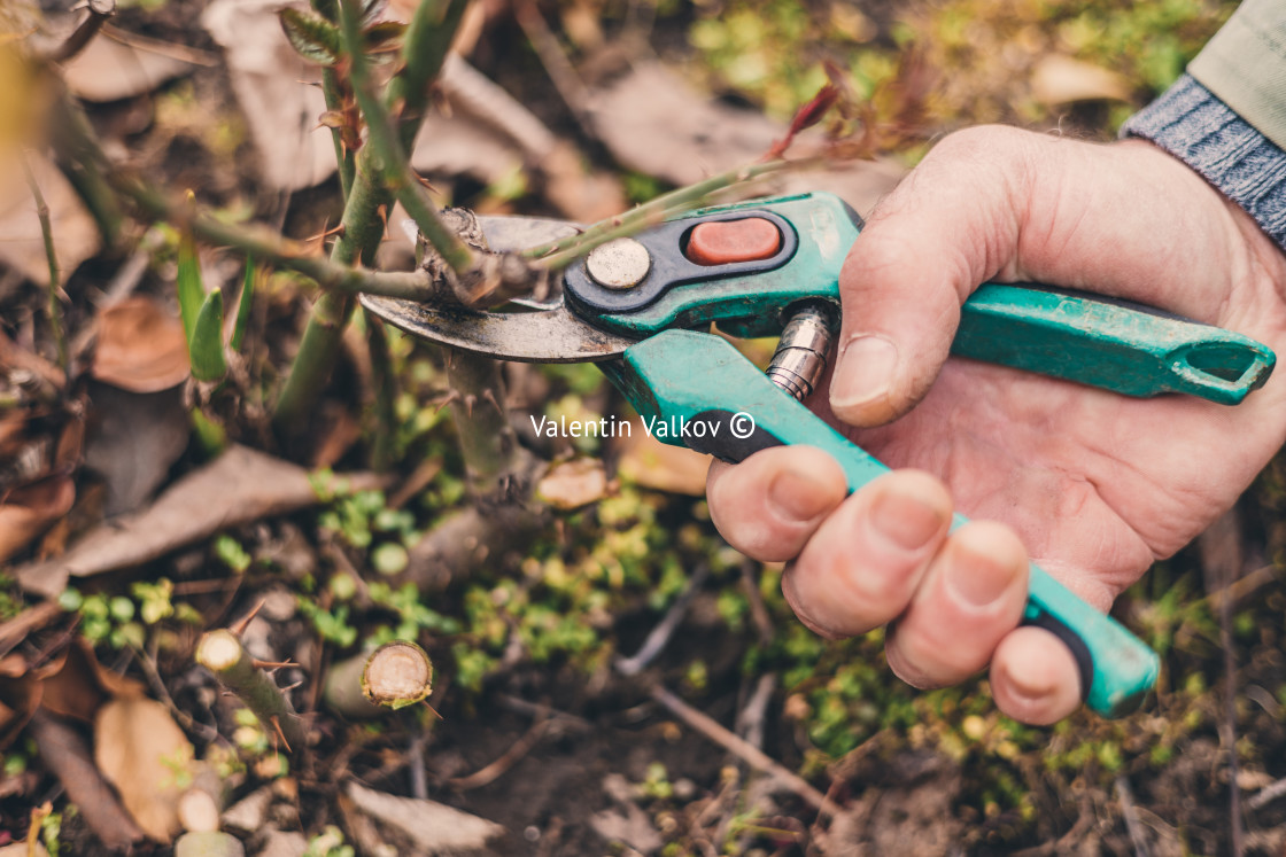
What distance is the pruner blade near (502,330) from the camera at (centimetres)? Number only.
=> 21.5
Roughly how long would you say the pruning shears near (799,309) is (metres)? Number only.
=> 0.200
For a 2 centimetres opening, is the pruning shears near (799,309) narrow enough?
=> nope
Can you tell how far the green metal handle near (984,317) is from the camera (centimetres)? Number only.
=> 23.9
